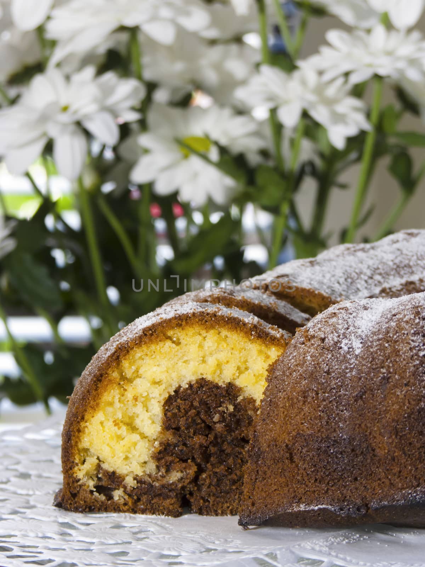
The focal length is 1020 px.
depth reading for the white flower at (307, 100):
18.9 inches
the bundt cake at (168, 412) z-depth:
15.4 inches
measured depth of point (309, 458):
13.8 inches
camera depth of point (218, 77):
21.3 inches
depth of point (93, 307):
22.9 inches
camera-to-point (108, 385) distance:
15.3 inches
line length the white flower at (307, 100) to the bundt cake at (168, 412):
6.8 inches
